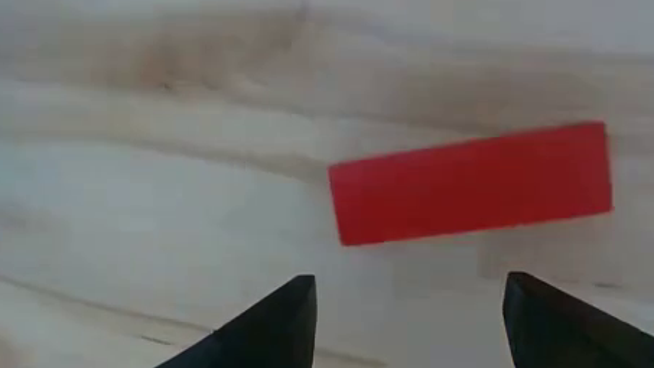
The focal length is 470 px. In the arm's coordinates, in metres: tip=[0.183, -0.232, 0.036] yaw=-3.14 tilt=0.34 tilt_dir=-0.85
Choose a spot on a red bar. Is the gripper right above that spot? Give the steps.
Red bar: at (472, 182)
Where the gripper would land: (431, 251)
Gap right in the picture ~ 0.013 m
Gap up in the picture ~ 0.025 m
Picture right, in the arm's axes = (cos(yaw), sin(yaw)) = (cos(-3.14), sin(-3.14)) = (-1.000, -0.002)
Picture up, in the arm's axes = (-sin(yaw), cos(yaw)) = (0.002, -1.000)
Move = gap right * picture right + gap up * picture up = 0.013 * (-1.000, -0.002) + 0.025 * (0.002, -1.000) = (-0.013, -0.025) m
Goal = tip + move = (0.183, -0.232) + (-0.013, -0.025) = (0.170, -0.257) m
Distance to move = sqrt((-0.013)**2 + (-0.025)**2) = 0.028 m
Lined up (within 0.02 m)? 0.028 >= 0.02, so no
